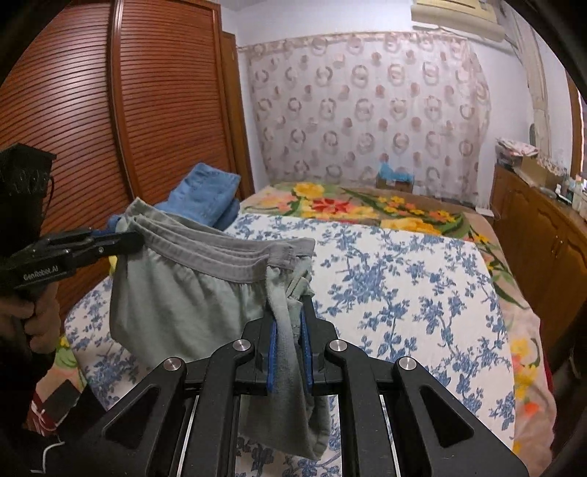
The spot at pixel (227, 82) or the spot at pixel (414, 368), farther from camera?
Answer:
spot at pixel (227, 82)
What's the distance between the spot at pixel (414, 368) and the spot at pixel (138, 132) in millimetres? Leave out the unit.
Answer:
1074
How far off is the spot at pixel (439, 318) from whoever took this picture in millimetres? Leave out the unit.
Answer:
221
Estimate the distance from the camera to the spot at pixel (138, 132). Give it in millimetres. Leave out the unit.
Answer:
718
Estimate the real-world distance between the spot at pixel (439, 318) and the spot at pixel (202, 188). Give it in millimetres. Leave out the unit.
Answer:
487
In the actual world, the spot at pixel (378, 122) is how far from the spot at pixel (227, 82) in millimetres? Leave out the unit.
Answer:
1275
